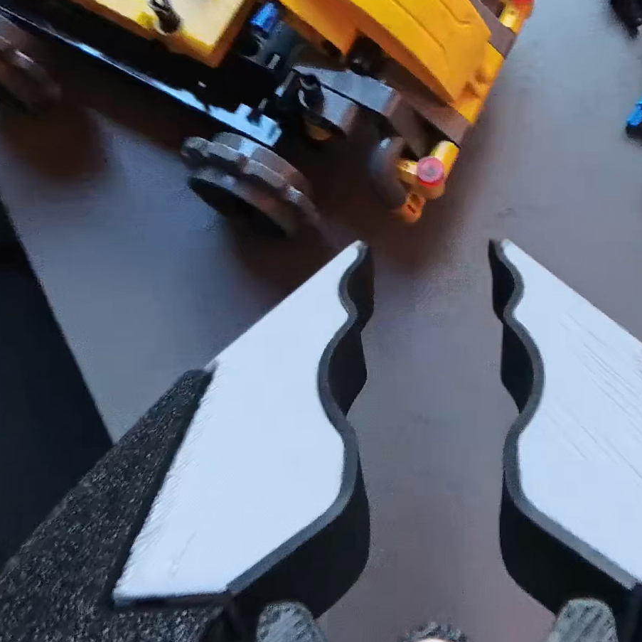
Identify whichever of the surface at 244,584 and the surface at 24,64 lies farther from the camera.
The surface at 24,64.
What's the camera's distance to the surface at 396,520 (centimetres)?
17.0cm.
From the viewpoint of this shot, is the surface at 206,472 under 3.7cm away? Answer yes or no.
No.
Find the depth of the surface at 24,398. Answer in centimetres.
28.8cm.
